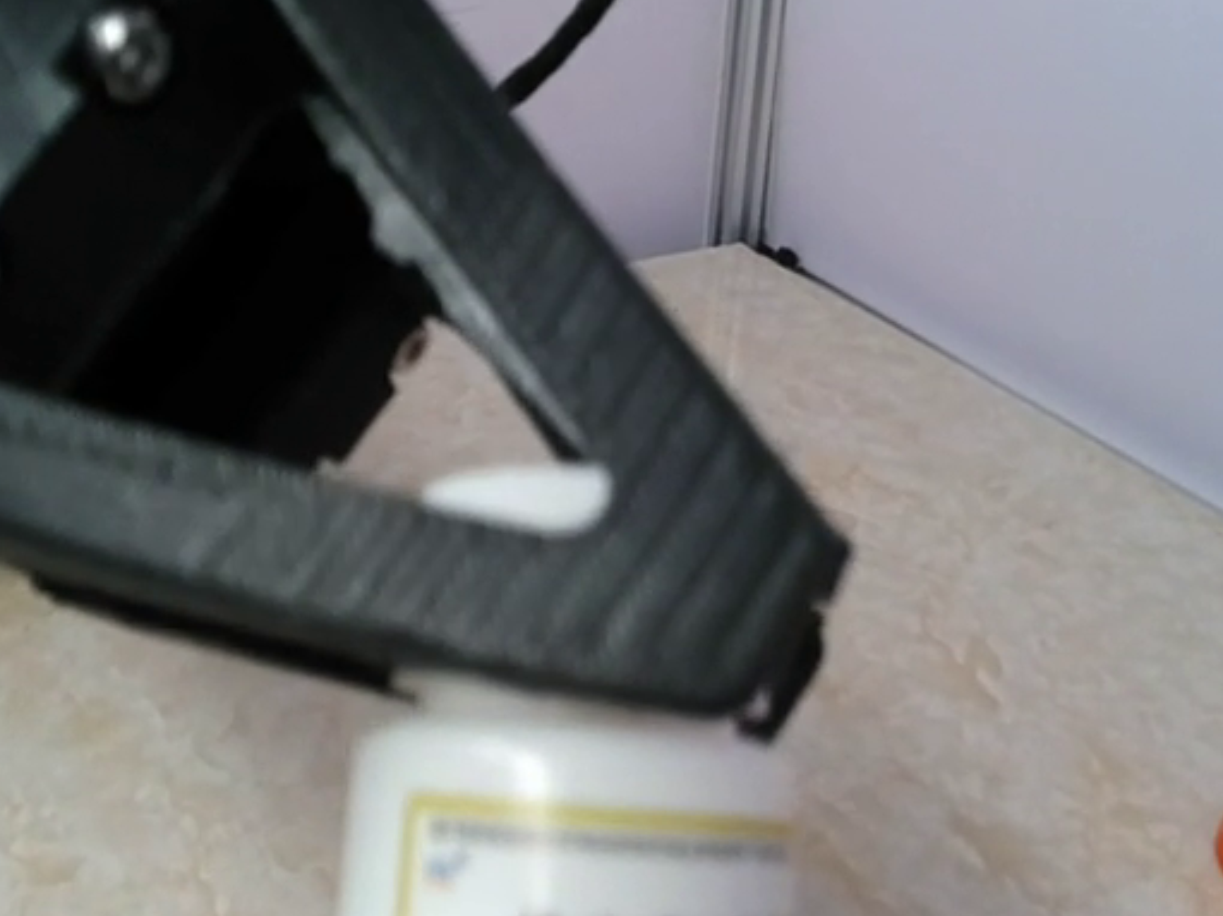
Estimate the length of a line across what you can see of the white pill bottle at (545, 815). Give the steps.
Physical span ≈ 3.0 cm
Edge pixels: (351, 815), (790, 815)
Span in the image = 790 - 351 = 439 px
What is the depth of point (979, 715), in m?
0.459
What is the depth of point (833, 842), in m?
0.399
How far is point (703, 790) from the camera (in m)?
0.073
